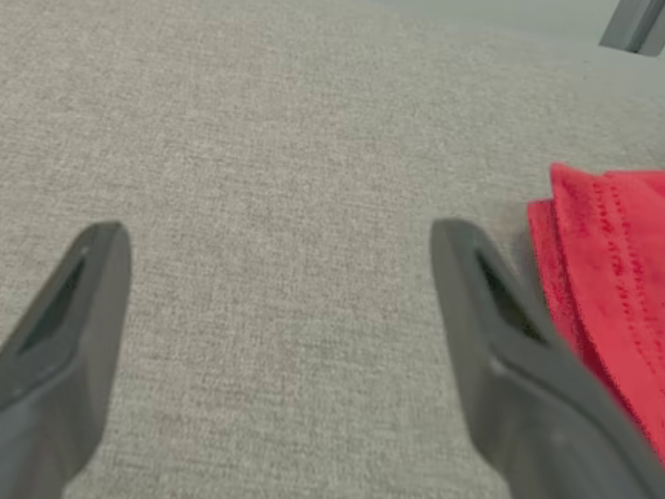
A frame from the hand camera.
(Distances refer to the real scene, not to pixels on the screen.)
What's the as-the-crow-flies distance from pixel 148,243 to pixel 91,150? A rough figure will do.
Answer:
~5 cm.
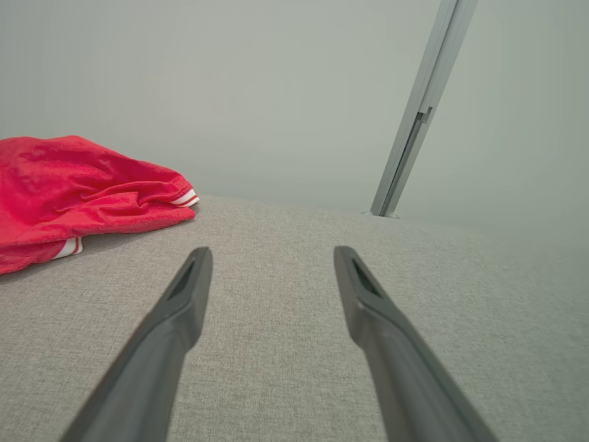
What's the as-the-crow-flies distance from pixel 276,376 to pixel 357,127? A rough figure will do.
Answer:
~59 cm.
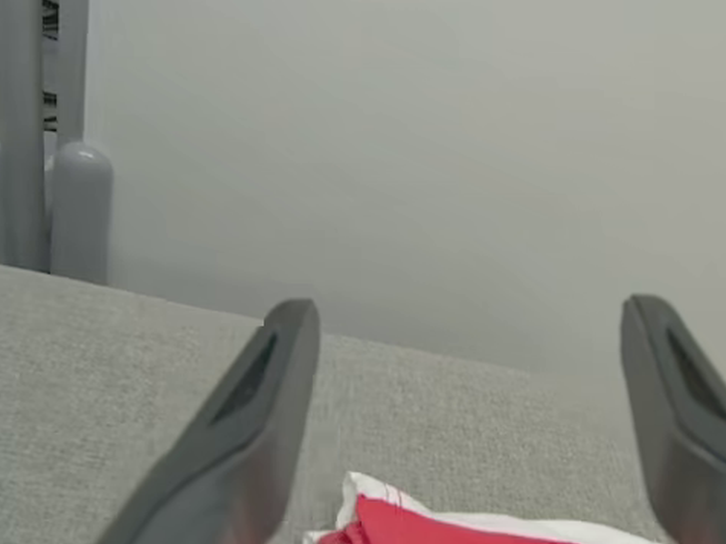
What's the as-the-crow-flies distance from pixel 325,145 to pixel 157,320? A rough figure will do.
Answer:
~26 cm.
